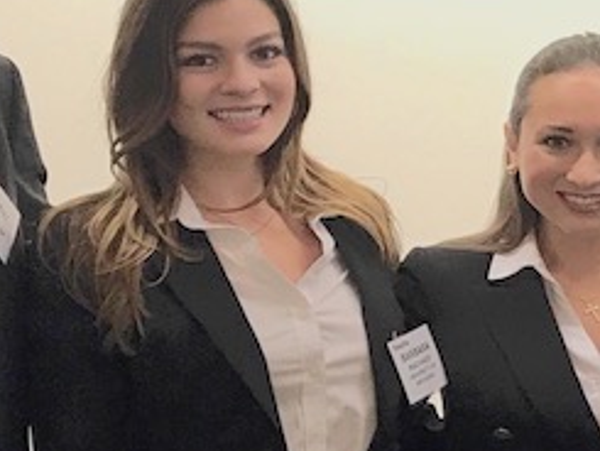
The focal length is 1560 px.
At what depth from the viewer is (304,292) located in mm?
2513

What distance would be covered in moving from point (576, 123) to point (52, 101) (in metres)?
2.28

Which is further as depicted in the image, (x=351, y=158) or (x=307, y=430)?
(x=351, y=158)

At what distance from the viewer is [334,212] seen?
2.64m

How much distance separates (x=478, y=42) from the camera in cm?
418

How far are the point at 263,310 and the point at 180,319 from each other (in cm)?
13

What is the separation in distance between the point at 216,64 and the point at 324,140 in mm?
1845

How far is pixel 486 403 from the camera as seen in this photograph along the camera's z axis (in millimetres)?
2465

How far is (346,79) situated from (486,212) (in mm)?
539

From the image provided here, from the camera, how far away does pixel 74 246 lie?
251cm

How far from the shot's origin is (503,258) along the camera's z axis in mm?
2557

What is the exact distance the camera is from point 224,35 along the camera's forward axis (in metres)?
2.49

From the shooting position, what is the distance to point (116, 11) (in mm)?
4339

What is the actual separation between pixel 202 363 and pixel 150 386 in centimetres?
9

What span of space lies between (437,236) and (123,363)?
2004 mm

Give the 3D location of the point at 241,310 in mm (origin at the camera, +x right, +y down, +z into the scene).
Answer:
(-88, 131, 2463)

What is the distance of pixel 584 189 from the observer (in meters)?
2.44

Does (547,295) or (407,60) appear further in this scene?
(407,60)

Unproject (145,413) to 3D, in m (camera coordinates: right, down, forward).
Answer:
(-0.24, 0.29, 2.48)

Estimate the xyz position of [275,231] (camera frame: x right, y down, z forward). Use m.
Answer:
(-0.04, 0.01, 2.60)
